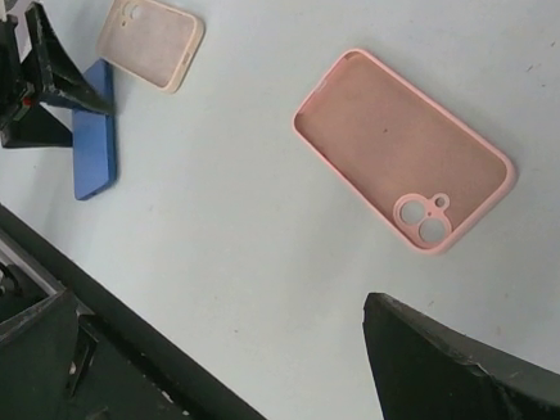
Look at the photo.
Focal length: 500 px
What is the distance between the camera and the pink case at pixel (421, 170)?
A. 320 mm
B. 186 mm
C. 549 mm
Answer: A
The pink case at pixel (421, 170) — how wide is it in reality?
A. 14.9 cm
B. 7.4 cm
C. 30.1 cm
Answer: B
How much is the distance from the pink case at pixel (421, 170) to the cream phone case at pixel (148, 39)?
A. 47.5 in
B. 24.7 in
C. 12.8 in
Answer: C
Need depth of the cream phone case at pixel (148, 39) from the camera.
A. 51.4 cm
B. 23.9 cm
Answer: A
